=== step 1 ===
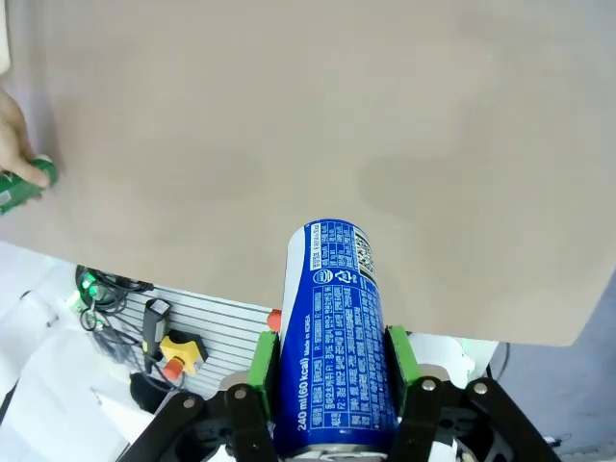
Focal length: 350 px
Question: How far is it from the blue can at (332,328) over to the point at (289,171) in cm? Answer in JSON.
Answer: {"estimate_cm": 21.5}

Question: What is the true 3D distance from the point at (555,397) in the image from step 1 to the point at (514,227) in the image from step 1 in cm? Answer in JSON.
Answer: {"estimate_cm": 191.4}

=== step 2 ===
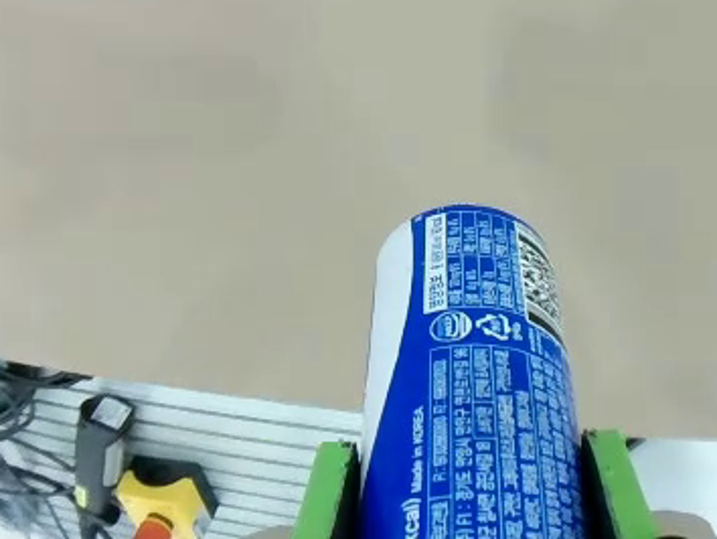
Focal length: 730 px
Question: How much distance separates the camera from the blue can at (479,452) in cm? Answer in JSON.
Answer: {"estimate_cm": 13.9}

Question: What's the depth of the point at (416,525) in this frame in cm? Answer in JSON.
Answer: {"estimate_cm": 12.6}

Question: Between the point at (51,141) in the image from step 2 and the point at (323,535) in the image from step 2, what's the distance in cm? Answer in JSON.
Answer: {"estimate_cm": 31.7}

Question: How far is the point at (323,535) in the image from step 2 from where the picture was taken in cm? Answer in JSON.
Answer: {"estimate_cm": 12.3}

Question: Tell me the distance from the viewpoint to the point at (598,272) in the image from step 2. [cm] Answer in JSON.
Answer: {"estimate_cm": 34.6}

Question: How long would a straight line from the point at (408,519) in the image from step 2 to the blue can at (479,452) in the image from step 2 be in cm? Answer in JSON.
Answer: {"estimate_cm": 2.1}

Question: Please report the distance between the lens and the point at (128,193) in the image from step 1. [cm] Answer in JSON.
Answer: {"estimate_cm": 39.8}

